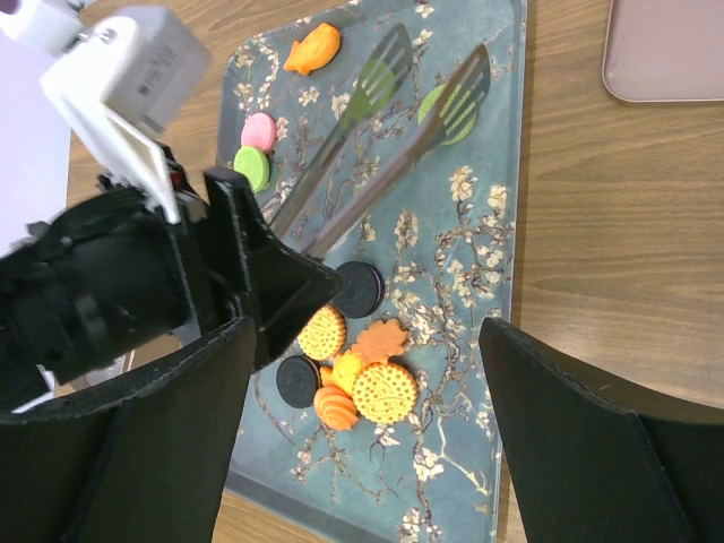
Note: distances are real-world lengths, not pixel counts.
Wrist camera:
Q: distance between the spot at [257, 52] and the spot at [232, 255]?
About 332 mm, straight-line.

Say how much deeper the spot at [257, 52] sits than the spot at [113, 20].
Roughly 292 mm.

Would you say the spot at [320, 470] sits under 250 mm away from the camera? (yes/no)
No.

If I drew a straight line from the spot at [320, 470] to the spot at [66, 508], how long would it be?
Estimated: 349 mm.

